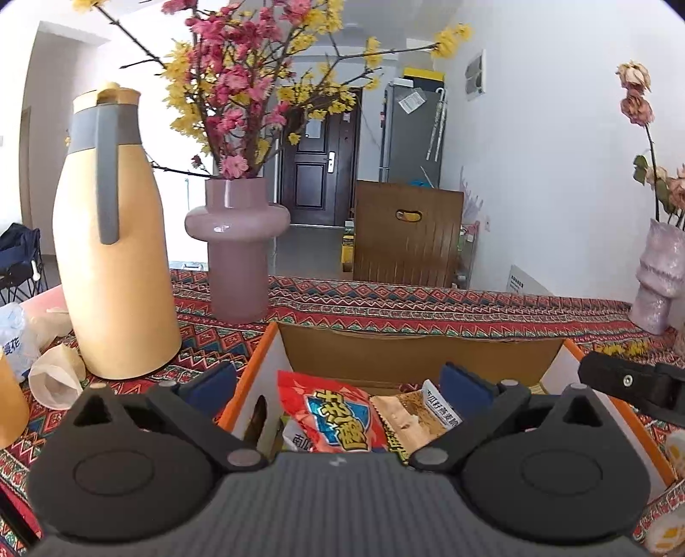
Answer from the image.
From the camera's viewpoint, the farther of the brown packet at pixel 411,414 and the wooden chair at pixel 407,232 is the wooden chair.
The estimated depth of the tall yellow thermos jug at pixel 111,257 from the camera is 24.6 cm.
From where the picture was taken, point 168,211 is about 250.6 cm away.
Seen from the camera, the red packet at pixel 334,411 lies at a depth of 19.4 cm.
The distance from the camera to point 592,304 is 57.4 cm.
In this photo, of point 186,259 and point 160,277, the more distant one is point 186,259.
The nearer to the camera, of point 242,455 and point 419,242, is point 242,455.
